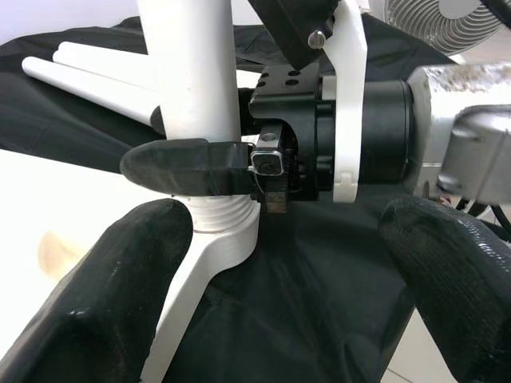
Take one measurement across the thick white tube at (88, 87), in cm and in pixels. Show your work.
Real size: about 2.8 cm
Edge pixels: (84, 98), (94, 74)
Apparent size = sqrt((94 - 84)^2 + (98 - 74)^2) = 26 px
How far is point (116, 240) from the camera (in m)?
0.070
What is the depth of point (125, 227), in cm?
7.4
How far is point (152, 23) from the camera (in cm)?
13.9
